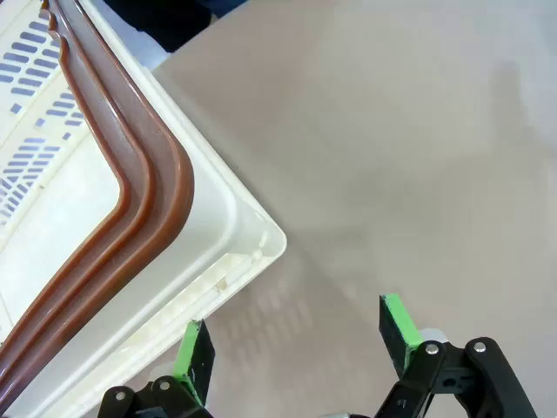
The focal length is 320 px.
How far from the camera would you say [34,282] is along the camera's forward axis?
0.296 m

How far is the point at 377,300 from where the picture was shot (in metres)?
0.249

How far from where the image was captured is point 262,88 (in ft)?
0.960

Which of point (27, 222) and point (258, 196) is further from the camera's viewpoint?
point (27, 222)

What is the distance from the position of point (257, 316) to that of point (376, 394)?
128mm

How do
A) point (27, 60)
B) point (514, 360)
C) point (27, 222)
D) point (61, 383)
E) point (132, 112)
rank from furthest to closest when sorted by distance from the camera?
point (27, 222), point (514, 360), point (27, 60), point (61, 383), point (132, 112)

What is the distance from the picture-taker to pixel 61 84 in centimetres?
23.0

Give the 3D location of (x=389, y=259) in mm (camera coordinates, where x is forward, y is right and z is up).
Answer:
(253, 93, -39)

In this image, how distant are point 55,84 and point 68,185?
12.5 centimetres

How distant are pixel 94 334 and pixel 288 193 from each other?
208 mm

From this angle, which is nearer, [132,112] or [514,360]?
[132,112]

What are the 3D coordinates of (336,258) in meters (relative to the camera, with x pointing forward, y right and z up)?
(0.259, 0.048, -0.037)

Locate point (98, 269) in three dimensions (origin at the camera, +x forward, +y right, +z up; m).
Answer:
(0.067, -0.044, -0.013)

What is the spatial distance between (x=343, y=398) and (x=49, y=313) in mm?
249

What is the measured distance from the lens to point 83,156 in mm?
307

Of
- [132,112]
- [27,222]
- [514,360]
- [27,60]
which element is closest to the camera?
[132,112]

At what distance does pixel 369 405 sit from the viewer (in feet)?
0.772

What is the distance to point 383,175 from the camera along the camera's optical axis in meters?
0.264

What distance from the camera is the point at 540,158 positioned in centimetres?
24.1

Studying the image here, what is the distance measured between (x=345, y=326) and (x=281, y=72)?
0.244m

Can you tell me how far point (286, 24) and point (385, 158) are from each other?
0.183 metres

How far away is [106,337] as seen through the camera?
0.312 ft
